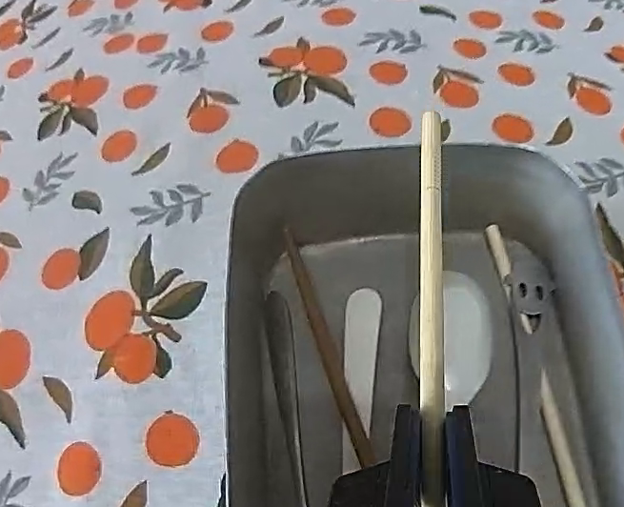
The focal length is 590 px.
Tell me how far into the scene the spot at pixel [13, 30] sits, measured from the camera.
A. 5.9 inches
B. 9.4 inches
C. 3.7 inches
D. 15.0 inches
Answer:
D
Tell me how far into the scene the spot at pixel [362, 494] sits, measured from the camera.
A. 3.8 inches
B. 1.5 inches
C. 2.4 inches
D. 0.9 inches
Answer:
A
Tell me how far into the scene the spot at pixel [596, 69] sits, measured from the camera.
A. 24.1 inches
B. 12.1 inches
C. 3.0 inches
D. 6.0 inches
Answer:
B
